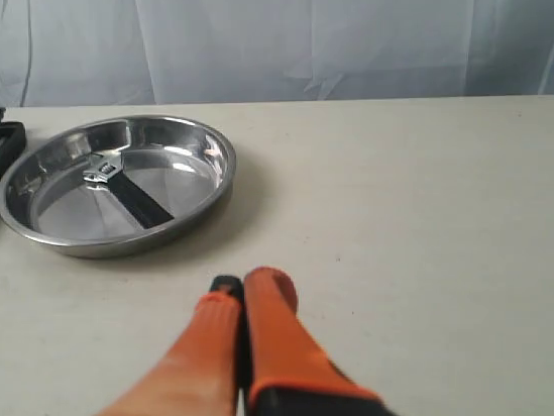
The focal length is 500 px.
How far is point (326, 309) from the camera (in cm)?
37.8
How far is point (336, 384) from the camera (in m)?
0.073
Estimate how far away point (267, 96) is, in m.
0.754
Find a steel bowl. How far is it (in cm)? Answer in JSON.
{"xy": [177, 160], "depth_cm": 56.7}
